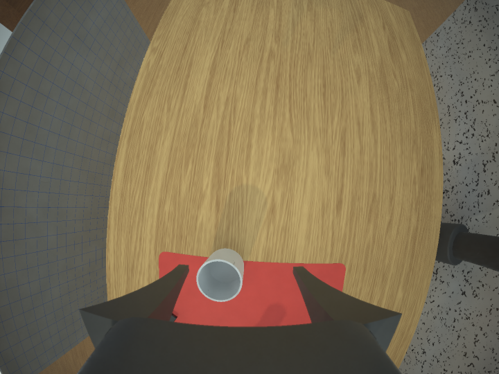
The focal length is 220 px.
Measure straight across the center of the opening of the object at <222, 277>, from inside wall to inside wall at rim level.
54 mm
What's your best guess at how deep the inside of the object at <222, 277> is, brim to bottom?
65 mm
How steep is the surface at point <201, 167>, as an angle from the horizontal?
0°
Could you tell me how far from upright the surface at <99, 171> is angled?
0°
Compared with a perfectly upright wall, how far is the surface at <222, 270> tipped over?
90°
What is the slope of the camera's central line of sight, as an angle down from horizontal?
86°
